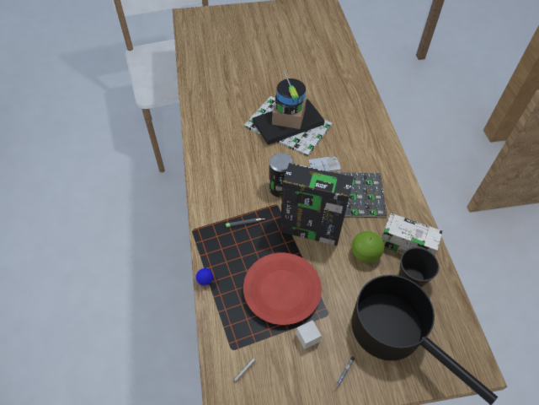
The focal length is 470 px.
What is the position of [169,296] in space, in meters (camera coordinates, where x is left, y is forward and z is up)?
(0.422, 2.002, -0.397)

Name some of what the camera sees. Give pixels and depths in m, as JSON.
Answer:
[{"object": "can", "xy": [285, 93], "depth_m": 1.362}, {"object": "card", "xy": [325, 164], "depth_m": 1.407}]

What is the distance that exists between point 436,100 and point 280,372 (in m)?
2.137

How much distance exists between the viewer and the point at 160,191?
2326 mm

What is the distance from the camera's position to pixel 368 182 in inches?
53.39

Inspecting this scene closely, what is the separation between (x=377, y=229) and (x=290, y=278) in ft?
0.919

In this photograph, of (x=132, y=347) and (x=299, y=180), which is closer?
(x=299, y=180)

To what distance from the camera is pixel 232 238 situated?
1256 millimetres

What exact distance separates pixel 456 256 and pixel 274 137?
3.824 feet

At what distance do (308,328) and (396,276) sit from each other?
0.234 m

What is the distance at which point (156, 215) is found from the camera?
2.242 m

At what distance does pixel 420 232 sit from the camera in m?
1.187

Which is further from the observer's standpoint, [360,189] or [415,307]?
[360,189]

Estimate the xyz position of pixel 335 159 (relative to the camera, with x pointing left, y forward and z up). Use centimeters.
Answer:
(-19.8, 141.9, 13.0)

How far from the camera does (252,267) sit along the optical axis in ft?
3.889

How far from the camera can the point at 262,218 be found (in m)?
1.284

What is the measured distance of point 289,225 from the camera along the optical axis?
123.0 cm
